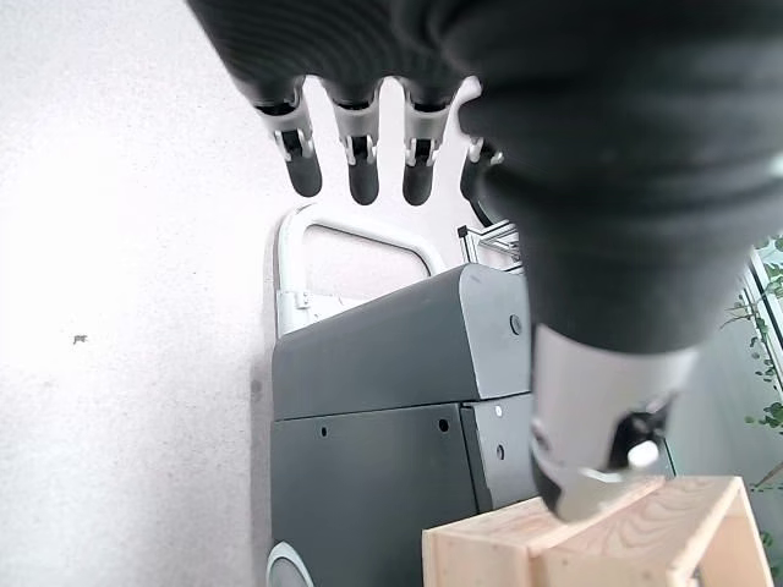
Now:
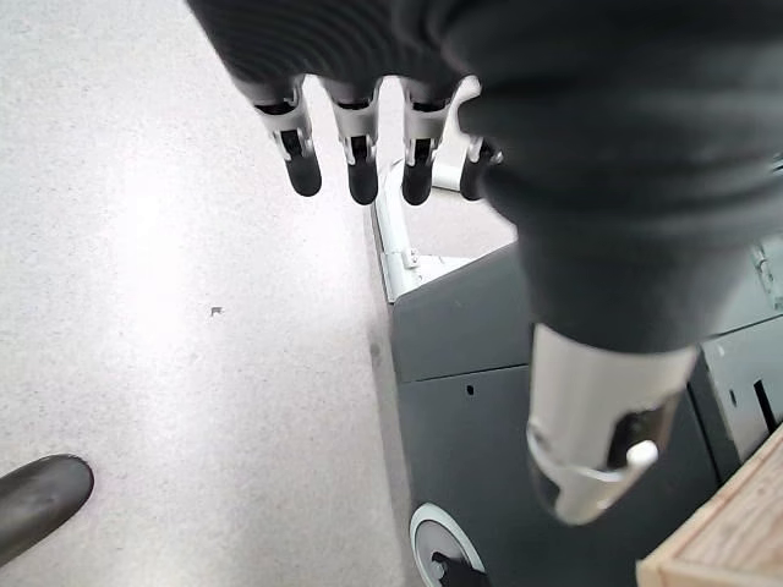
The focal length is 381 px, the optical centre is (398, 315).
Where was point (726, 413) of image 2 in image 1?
[486, 466]
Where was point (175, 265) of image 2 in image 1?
[41, 290]
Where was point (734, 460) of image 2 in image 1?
[489, 505]
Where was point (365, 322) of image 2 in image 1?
[249, 357]
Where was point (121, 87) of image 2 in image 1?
[14, 109]
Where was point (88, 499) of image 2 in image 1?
out of view
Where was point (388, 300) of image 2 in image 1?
[278, 336]
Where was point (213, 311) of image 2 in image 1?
[76, 339]
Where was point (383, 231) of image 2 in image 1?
[281, 270]
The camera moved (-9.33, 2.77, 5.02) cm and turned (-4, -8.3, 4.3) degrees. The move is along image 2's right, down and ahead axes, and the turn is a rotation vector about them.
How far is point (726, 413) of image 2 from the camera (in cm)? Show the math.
Same point in image 1: (486, 466)
Lens distortion: small
Without the rotation = (486, 466) rotated by (4, 8.3, -4.3) degrees = (554, 433)
Parallax in x = 554 - 726 = -172 px
Pixels from centre = 554 - 398 = 156 px
Depth = (focal length × move right - pixels from centre × move ahead) / parallax = (381 × (-9.33) - 156 × 5.02) / (-172) = (-3554.73 - 783.12) / (-172) = -4337.85 / (-172) = 25.2 cm
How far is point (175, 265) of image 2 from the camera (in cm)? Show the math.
Same point in image 1: (41, 290)
Lens distortion: small
Without the rotation = (41, 290) rotated by (4, 8.3, -4.3) degrees = (130, 290)
Parallax in x = 130 - 175 = -45 px
Pixels from centre = 130 - 398 = -268 px
Depth = (focal length × move right - pixels from centre × move ahead) / parallax = (381 × (-9.33) - (-268) × 5.02) / (-45) = (-3554.73 - (-1345.36)) / (-45) = -2209.37 / (-45) = 49.1 cm
